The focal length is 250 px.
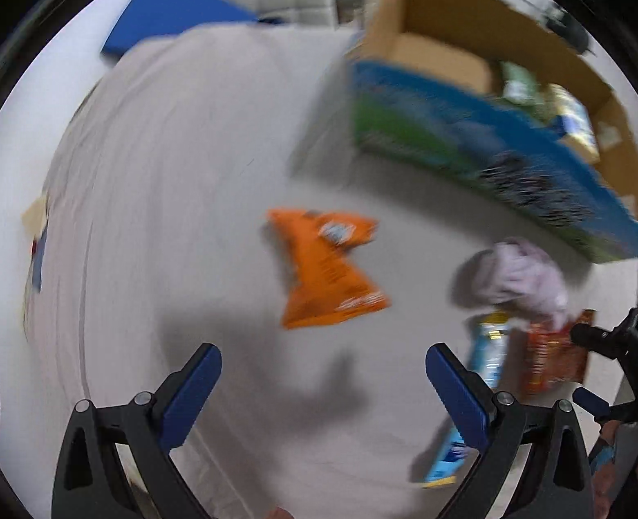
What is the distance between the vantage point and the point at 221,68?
21.9 cm

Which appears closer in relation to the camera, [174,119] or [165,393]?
[165,393]

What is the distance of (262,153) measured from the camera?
19.6 cm

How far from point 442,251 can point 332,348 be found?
4.20 inches

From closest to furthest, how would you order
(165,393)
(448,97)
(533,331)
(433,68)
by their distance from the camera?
1. (165,393)
2. (448,97)
3. (533,331)
4. (433,68)

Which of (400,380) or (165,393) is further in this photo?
(400,380)

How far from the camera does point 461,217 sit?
0.170m

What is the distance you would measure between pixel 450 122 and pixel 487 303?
5.27 inches

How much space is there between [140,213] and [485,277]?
31.2 centimetres

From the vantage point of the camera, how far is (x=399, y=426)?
15.3 centimetres

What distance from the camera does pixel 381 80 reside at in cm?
10.4

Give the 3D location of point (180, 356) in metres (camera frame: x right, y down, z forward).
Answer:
(-0.118, 0.081, 0.178)

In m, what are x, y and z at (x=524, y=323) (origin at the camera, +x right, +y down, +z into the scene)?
(0.172, 0.051, 0.152)

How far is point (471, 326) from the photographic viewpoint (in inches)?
6.25

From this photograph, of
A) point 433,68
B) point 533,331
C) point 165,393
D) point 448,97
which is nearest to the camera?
point 165,393

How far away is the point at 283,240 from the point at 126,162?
0.752 ft

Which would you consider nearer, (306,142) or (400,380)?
(400,380)

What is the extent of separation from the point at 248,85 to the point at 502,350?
343 mm

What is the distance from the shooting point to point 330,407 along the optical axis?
16.1 cm

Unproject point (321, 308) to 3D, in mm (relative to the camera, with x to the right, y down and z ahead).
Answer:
(2, 32, 163)

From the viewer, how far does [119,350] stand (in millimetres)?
186

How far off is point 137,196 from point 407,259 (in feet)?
0.865

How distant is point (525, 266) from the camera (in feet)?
0.428
